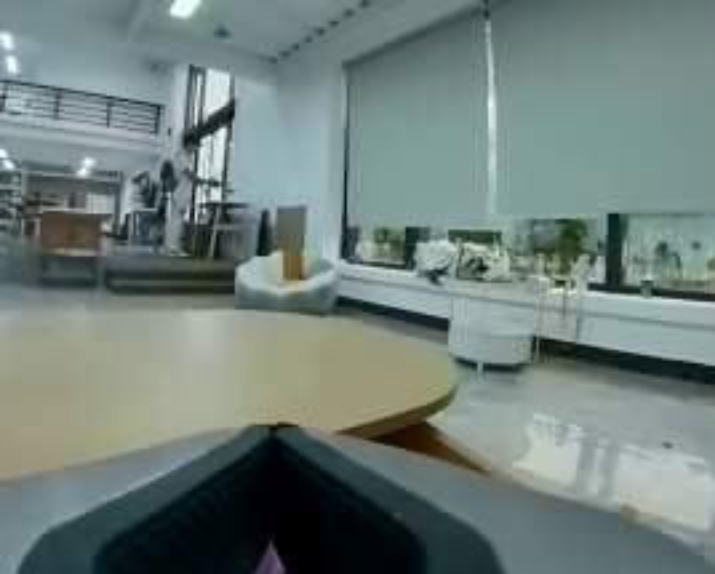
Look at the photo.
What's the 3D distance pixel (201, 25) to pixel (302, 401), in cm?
458.7 centimeters.
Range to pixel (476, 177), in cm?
309.9 centimeters.
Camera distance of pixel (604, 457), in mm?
1223 millimeters.
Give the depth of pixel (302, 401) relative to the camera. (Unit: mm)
379 millimeters.
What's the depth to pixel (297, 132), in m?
4.451 meters.
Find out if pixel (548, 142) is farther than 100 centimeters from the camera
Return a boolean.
True
